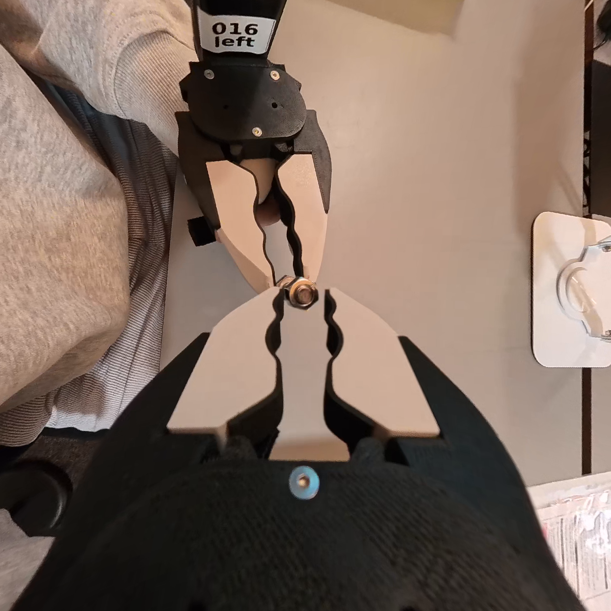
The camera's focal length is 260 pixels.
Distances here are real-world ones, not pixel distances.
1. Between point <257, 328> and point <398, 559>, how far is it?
73 mm
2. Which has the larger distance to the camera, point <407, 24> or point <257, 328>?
point <407, 24>
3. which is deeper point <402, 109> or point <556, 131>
point <556, 131>
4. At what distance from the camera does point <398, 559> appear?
41 mm
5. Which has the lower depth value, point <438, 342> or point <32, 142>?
point <32, 142>
